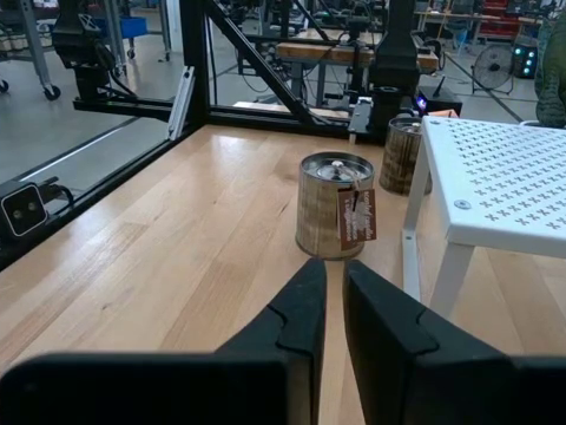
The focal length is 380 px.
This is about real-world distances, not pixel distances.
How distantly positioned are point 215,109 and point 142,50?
4.444 m

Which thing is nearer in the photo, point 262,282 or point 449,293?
point 449,293

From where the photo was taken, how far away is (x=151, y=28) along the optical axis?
4.780m

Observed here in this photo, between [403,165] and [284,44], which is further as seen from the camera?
[284,44]

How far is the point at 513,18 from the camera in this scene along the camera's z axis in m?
3.705

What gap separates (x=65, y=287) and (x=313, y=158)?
0.263 m

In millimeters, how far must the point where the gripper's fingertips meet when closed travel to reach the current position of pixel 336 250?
286

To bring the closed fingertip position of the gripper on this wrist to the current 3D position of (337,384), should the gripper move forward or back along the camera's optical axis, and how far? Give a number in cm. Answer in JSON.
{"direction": "forward", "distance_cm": 16.2}

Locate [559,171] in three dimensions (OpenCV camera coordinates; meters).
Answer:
(0.201, -0.030, 0.267)

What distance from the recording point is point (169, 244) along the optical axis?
1.360 feet

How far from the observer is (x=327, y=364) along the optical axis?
28.5 cm

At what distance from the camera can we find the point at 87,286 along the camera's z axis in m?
0.356

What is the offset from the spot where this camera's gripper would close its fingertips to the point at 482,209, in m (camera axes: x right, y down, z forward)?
(0.101, -0.020, 0.109)

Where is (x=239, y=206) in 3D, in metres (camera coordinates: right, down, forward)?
(-0.054, -0.008, 0.489)

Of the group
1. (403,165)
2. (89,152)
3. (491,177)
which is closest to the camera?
(491,177)

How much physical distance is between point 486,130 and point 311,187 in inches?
6.72

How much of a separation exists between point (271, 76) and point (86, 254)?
0.460 meters

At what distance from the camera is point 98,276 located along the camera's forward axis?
1.205 ft

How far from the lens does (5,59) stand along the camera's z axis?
333.1cm

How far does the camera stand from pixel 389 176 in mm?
531

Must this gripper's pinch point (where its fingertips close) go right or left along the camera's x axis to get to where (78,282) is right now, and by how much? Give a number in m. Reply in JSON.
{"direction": "left", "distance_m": 0.204}

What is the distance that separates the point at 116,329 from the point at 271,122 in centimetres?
51.4

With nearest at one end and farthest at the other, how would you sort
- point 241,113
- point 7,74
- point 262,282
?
point 262,282, point 241,113, point 7,74

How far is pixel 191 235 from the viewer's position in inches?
16.97

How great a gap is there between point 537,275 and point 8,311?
1.608ft

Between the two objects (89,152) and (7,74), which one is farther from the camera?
(7,74)

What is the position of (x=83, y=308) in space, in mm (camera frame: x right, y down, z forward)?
(-168, 81, 331)
